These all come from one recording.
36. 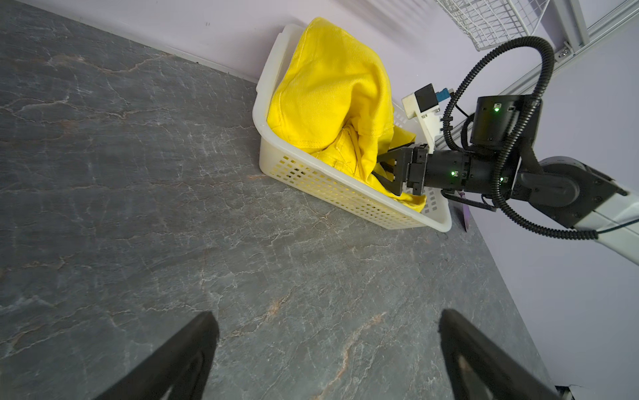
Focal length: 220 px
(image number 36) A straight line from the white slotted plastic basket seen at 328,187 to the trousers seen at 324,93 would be 11.9 cm long.
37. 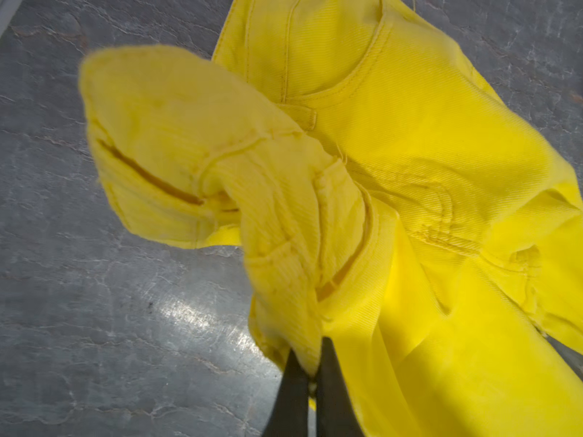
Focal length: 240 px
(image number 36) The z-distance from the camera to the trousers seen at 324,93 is 30.2 cm.
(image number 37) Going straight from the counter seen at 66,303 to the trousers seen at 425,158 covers 27.8 cm.
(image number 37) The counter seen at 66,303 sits 18.2 cm from the camera.
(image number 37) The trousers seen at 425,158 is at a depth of 18.1 cm.
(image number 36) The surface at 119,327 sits 19.1 cm from the camera.
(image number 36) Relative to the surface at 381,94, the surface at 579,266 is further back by 23.1 cm.
